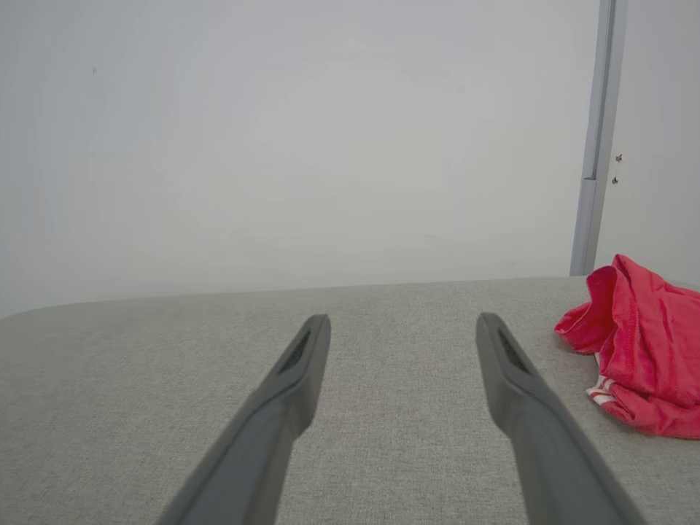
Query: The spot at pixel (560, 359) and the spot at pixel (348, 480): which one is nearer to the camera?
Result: The spot at pixel (348, 480), by the look of it.
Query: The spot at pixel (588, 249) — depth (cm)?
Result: The camera is 60.4 cm from the spot at pixel (588, 249).
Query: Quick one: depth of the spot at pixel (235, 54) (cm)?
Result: Around 57.0 cm.
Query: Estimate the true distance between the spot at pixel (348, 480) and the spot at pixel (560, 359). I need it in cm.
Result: Looks like 19.8 cm.
